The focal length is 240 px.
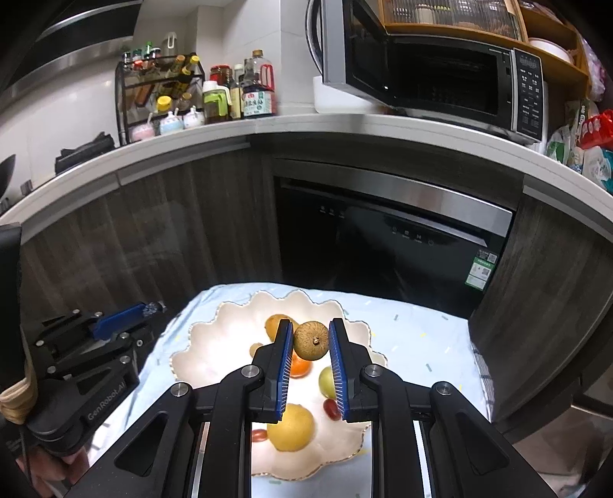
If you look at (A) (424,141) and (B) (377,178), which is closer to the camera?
(A) (424,141)

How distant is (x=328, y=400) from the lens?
27.2 centimetres

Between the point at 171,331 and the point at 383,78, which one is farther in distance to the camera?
the point at 383,78

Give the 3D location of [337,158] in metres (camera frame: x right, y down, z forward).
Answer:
(0.060, -0.228, 0.474)

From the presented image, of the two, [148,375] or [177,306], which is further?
[177,306]

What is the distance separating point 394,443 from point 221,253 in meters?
0.652

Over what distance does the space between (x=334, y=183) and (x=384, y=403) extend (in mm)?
500

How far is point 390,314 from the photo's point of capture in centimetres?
41.3

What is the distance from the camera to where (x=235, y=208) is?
0.616 metres

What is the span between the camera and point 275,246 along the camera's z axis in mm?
762

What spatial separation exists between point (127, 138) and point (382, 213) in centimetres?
80.9

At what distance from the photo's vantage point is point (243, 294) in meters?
0.465

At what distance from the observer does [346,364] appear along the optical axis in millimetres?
84

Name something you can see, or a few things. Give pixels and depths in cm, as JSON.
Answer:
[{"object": "brown longan", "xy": [311, 340], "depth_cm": 11.9}, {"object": "yellow fruit", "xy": [290, 427], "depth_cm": 21.1}]

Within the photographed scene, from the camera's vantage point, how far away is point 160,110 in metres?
0.554

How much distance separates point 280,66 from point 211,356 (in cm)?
79.2

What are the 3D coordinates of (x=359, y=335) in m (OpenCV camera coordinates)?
(0.069, 0.100, 0.315)

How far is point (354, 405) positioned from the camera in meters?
0.067
